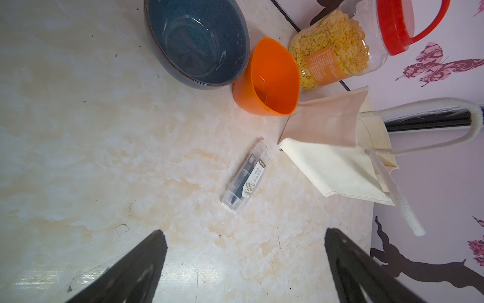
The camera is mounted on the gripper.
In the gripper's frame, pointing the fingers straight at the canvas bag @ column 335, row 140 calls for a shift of 15.2 centimeters right and 3.2 centimeters down.
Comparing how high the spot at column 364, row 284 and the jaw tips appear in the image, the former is lower.
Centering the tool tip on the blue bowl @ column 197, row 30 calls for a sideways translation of 7.3 centimeters left.
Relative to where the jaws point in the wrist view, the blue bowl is 11.8 centimeters up.
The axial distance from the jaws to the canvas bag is 19.4 centimeters.
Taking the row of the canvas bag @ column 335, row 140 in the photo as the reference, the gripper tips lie below it.
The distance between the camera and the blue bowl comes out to 26.5 centimeters.
